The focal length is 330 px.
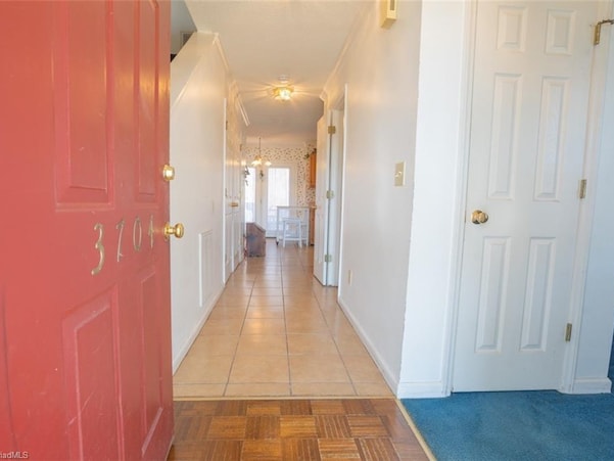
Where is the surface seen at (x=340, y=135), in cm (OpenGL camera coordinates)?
(37, 104, -360)

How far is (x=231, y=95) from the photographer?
3.79 m

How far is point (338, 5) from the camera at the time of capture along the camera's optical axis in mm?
2226

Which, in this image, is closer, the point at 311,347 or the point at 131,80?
the point at 131,80

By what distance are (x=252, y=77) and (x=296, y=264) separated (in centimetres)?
261

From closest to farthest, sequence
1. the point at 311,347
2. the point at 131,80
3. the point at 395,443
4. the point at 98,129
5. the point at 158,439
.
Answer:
1. the point at 98,129
2. the point at 131,80
3. the point at 158,439
4. the point at 395,443
5. the point at 311,347

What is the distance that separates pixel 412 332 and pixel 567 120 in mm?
1250

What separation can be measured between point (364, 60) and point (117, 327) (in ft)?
7.56

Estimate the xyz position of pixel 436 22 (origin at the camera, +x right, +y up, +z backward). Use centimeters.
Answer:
(57, 91, -144)

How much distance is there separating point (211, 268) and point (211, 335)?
661 mm

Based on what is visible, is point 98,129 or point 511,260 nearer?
point 98,129

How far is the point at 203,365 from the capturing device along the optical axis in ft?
6.18

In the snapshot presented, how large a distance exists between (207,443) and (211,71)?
2.54 meters

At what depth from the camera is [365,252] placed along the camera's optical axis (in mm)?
2310

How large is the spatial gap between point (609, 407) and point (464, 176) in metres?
1.32

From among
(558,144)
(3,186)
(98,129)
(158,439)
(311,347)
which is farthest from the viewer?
(311,347)

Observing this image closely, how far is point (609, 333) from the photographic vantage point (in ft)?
5.45

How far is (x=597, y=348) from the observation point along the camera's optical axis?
1.66m

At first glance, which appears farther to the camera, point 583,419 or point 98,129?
point 583,419

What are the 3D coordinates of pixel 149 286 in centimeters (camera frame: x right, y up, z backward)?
(-49, -17, -103)

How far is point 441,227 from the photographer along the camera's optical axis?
1.54 m

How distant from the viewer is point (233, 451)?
49.8 inches

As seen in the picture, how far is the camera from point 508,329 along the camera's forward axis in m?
1.63
